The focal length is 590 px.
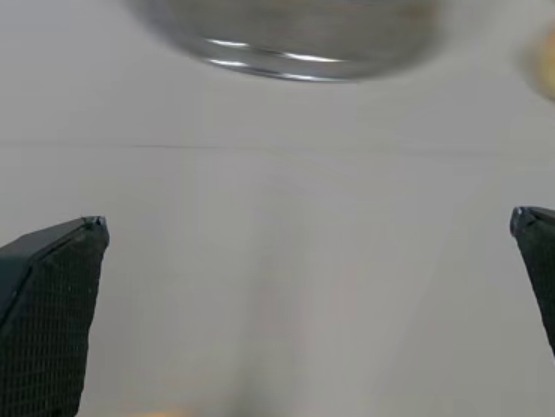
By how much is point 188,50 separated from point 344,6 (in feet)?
0.32

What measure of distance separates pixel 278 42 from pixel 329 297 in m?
0.17

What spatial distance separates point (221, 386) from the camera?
19.6 cm

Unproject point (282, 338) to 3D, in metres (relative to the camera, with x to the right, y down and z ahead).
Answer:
(0.002, 0.047, 0.214)

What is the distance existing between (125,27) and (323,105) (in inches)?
5.44

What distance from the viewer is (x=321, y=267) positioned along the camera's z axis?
0.785 feet

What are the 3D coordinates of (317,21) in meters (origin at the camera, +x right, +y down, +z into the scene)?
(0.022, -0.105, 0.331)

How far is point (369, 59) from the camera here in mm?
360

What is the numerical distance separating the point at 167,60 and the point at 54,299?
0.957ft

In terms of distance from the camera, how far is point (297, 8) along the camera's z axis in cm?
32.3

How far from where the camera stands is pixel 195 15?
0.34 m

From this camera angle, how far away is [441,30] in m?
0.41

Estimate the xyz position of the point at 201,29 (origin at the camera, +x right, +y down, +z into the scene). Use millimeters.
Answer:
(-45, -106, 345)

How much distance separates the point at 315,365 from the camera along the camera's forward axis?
0.21 metres

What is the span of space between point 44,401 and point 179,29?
31.3cm

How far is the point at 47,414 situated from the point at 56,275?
1.8 centimetres

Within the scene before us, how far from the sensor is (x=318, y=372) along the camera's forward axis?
8.07 inches

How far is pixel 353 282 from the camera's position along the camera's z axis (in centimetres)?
23.4
